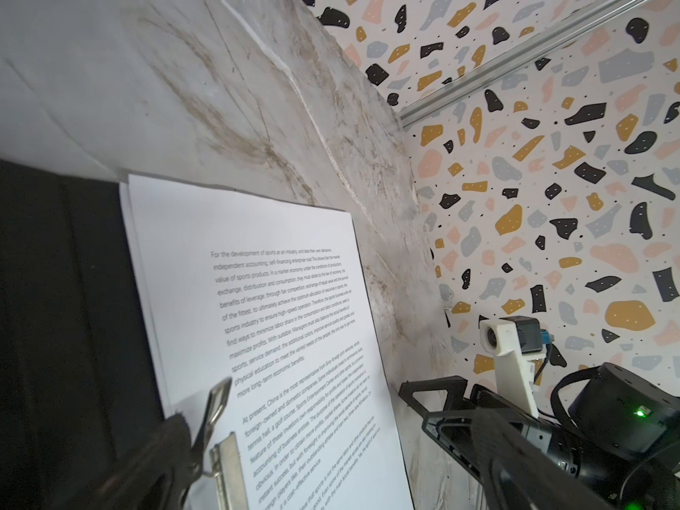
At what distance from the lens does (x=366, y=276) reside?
31.5cm

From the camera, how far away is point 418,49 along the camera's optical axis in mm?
506

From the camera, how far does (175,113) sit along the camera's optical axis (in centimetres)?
15.5

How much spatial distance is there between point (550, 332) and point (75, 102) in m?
0.731

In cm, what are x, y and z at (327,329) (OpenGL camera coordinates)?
(-1.1, -5.6, -22.4)

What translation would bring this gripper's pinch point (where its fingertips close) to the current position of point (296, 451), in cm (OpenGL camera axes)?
(-2.3, -5.7, -7.6)

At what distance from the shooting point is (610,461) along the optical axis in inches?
10.41

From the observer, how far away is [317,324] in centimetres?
21.5

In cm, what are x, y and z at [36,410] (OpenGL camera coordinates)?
(-9.4, -4.5, -8.3)

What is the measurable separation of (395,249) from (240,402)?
31.5cm

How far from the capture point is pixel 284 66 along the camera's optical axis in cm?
26.7

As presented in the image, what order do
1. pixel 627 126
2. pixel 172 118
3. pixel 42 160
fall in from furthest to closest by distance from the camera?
pixel 627 126
pixel 172 118
pixel 42 160

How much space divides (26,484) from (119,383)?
3.2 cm

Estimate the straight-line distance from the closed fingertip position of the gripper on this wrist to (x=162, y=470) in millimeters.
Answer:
48

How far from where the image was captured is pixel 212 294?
0.145m

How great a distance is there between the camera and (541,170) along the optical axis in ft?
1.896

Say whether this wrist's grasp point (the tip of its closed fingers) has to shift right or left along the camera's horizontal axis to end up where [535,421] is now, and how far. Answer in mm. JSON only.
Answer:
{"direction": "right", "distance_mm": 167}

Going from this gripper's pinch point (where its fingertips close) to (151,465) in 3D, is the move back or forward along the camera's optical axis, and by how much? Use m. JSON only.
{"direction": "back", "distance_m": 0.023}

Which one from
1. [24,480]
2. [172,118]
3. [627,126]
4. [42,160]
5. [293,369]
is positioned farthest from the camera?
[627,126]

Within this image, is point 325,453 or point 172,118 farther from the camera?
point 325,453

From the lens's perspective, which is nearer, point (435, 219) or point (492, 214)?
point (492, 214)

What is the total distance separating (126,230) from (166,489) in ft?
0.304

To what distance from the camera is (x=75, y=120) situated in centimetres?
11.4

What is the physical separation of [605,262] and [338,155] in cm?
54.9

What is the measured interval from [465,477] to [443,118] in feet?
2.147

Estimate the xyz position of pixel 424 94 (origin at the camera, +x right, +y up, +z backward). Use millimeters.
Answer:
(180, 319, -633)

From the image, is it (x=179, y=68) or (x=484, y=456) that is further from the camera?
(x=179, y=68)
